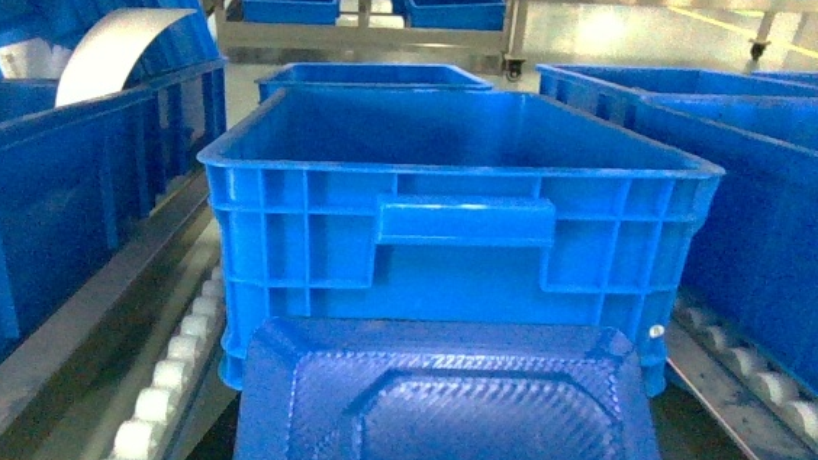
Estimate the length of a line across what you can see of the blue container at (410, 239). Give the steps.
Physical size ≈ 29.3 cm
Opposite edges: (222, 235), (687, 245)
Size in pixels = sqrt((687 - 222)^2 + (245 - 235)^2) = 465 px
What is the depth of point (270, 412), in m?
0.063
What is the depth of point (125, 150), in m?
0.653
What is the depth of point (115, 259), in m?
0.578
